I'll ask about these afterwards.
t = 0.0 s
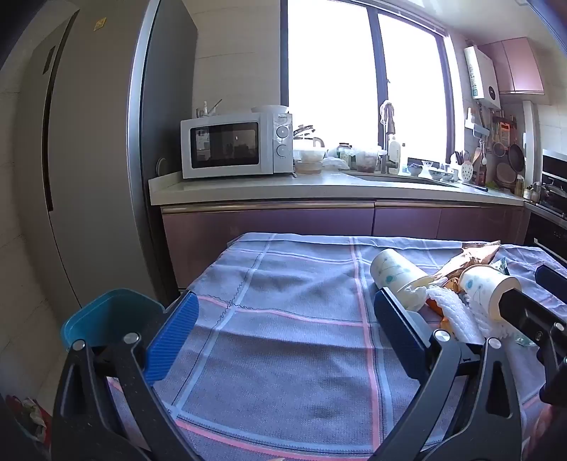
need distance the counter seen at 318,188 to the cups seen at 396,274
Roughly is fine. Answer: 46 centimeters
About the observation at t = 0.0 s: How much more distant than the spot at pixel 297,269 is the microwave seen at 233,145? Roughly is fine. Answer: 44 centimeters
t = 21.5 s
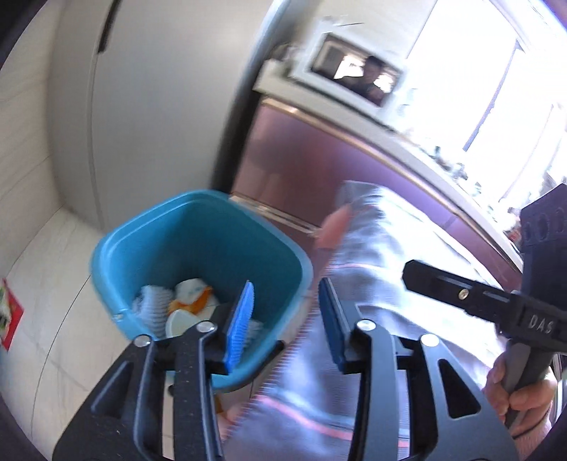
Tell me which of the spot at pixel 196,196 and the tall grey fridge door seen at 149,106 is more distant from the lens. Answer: the tall grey fridge door seen at 149,106
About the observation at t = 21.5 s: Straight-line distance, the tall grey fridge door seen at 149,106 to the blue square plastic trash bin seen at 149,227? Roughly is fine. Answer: 41 centimeters
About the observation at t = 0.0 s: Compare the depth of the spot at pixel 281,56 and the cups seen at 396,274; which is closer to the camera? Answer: the cups seen at 396,274
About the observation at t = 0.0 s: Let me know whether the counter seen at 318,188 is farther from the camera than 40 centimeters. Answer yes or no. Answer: yes
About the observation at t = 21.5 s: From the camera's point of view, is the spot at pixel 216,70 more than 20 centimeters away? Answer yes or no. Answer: yes
